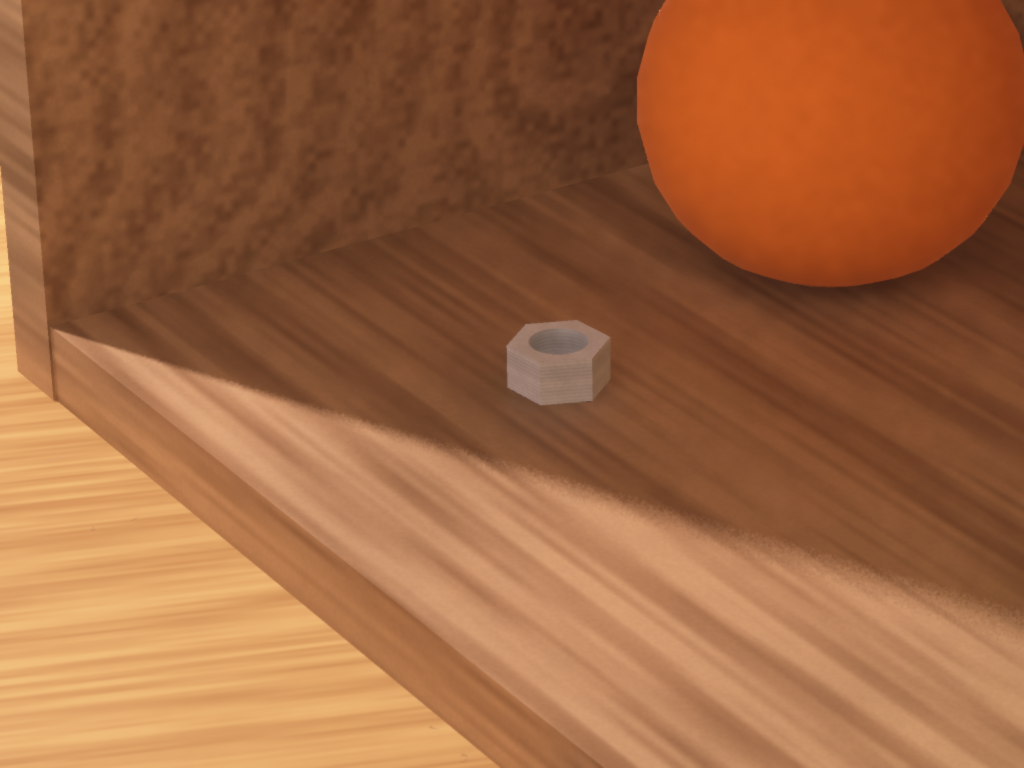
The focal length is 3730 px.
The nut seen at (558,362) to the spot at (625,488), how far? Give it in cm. 3.4 cm
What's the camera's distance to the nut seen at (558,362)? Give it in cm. The nut seen at (558,362) sits about 65.0 cm away.
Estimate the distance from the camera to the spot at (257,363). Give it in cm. It's roughly 67.1 cm from the lens.
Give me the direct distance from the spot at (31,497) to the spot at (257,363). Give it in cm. Just about 4.7 cm.
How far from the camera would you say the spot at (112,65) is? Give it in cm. 67.3 cm, roughly.
